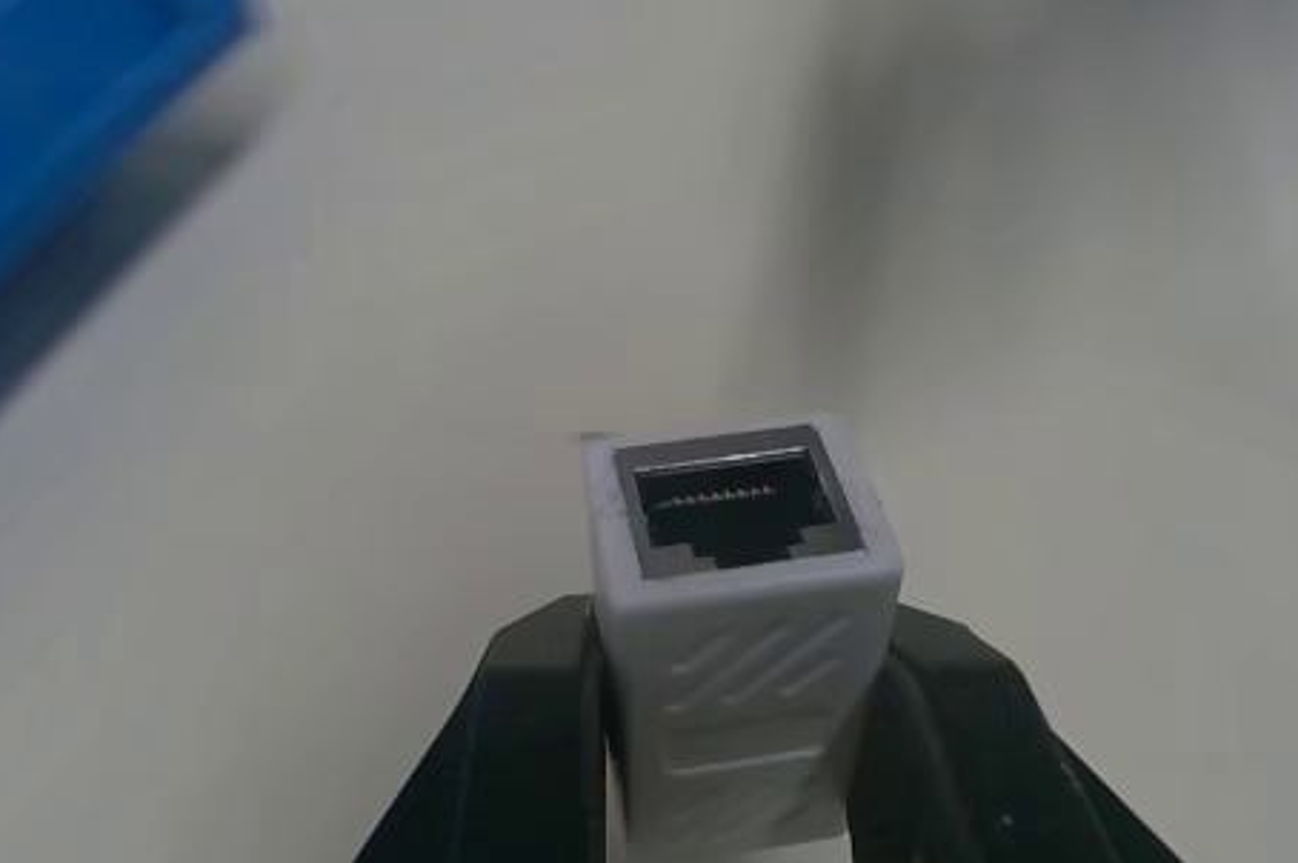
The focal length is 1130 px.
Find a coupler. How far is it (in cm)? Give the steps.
Position in the image: (739, 590)
Endpoints: (604, 649), (889, 626)
Span in the image = √((889 - 604)² + (649 - 626)²) = 286 px
True span ≈ 2.0 cm
Distance = focal length × true span / span in the image = 1130 × 2.0 / 286 = 7.9 cm
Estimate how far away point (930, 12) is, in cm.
24.7
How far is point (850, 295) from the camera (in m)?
0.189
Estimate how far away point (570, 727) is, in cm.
7.3
